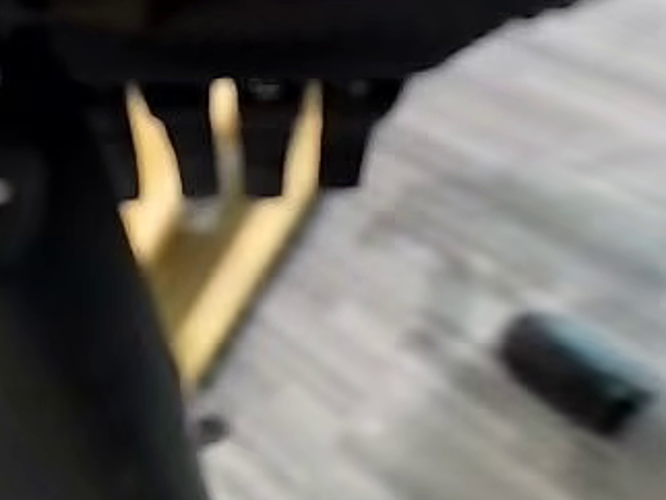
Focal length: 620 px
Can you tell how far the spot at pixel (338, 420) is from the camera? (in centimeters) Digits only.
65.0

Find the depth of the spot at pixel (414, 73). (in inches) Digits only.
2.7

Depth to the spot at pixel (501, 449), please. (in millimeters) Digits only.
588

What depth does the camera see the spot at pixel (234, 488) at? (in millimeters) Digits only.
683

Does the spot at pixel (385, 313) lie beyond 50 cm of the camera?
Yes

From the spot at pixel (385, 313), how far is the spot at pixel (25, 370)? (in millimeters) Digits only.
602

